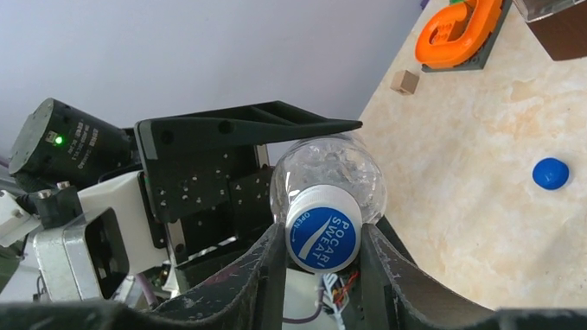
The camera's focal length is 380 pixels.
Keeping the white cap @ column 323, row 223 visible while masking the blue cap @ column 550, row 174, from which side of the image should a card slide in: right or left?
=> Right.
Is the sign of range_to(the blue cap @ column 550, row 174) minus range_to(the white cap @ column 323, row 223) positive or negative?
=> Positive.
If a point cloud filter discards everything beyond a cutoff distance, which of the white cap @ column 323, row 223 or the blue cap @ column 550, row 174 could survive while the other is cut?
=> The white cap.
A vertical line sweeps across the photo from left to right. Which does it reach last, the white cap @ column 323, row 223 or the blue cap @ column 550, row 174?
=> The blue cap.
